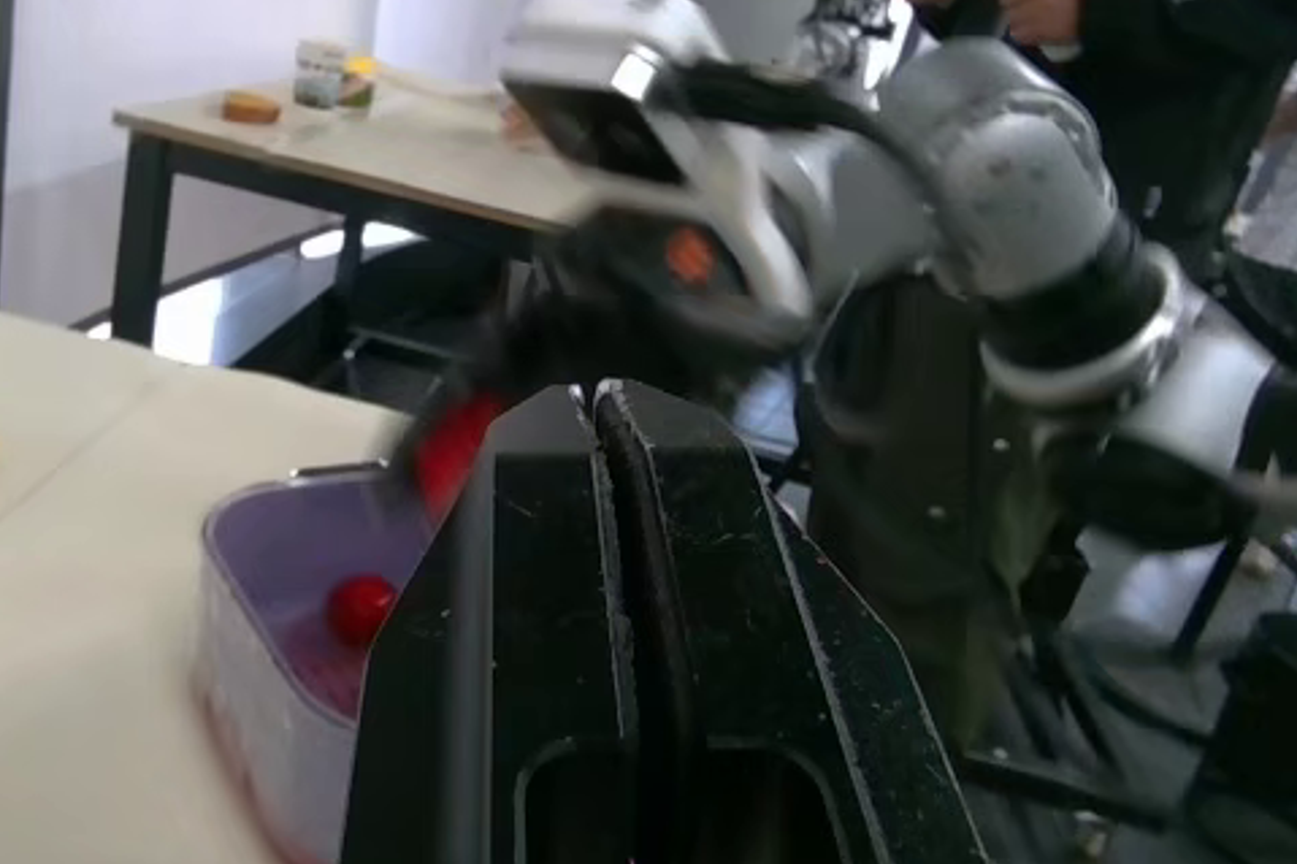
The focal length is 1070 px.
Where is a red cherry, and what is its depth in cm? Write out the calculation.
Pixel: (361, 602)
Edge pixels: (338, 635), (379, 577)
Size in the image = sqrt((379 - 338)^2 + (635 - 577)^2) = 71 px
Real size ≈ 2.7 cm
Distance = focal length * real size / size in the image = 1070 * 2.7 / 71 = 40.7 cm
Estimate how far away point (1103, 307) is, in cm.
32.4
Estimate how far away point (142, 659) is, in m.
0.408
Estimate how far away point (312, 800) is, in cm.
31.5
